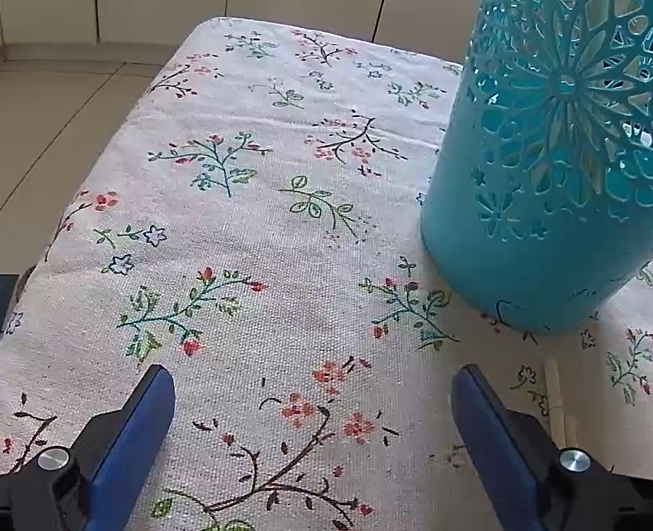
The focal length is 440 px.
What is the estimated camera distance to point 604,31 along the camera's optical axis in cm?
7.9

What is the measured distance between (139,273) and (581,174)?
145 mm

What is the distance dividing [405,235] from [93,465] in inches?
5.83

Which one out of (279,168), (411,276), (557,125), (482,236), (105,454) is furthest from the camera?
(279,168)

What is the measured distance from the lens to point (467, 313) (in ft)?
0.534

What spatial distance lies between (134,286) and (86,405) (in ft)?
0.148

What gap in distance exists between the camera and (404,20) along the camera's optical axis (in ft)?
2.974

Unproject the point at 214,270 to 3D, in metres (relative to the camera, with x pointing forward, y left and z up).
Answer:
(0.151, 0.040, -0.002)

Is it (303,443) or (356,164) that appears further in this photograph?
(356,164)

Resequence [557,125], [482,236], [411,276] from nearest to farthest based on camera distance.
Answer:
[557,125] → [482,236] → [411,276]

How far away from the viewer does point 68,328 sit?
123 millimetres

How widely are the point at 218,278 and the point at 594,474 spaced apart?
0.420 feet

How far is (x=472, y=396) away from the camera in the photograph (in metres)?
0.106

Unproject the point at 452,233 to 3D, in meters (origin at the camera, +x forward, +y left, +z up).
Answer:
(0.159, -0.047, 0.012)

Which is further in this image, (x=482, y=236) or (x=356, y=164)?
(x=356, y=164)

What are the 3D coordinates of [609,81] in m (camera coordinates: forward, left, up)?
(0.086, -0.072, 0.046)

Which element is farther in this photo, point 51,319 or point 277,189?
point 277,189

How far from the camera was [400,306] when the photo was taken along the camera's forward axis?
15.9 cm

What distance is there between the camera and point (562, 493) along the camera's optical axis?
0.225 feet

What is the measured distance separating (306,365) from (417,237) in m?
0.079

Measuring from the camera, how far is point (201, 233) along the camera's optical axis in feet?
0.522

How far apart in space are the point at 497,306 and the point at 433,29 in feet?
3.183

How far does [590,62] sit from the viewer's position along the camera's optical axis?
0.087 m
